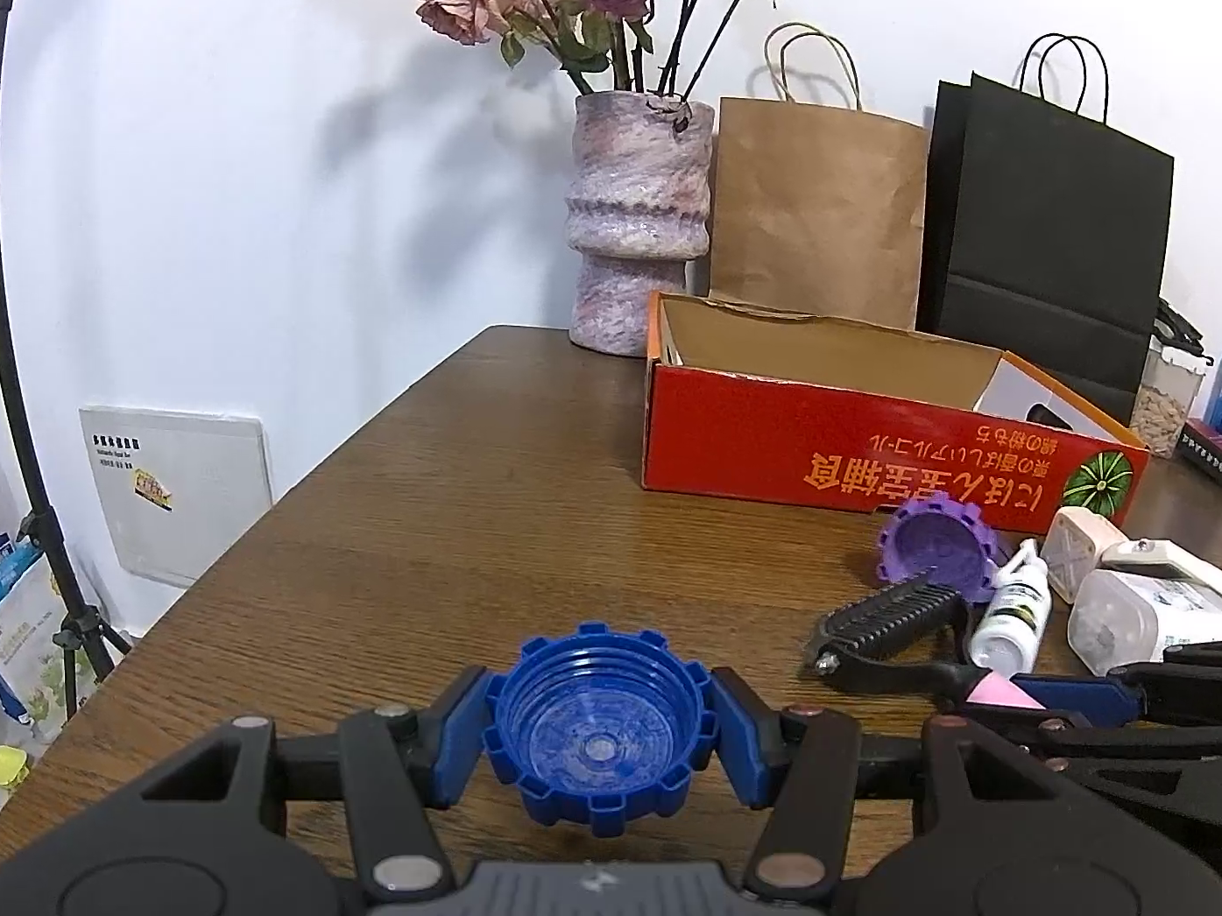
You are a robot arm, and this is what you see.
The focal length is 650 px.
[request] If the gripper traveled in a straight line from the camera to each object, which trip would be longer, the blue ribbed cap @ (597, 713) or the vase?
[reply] the vase
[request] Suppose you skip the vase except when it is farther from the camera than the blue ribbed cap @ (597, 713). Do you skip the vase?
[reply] no
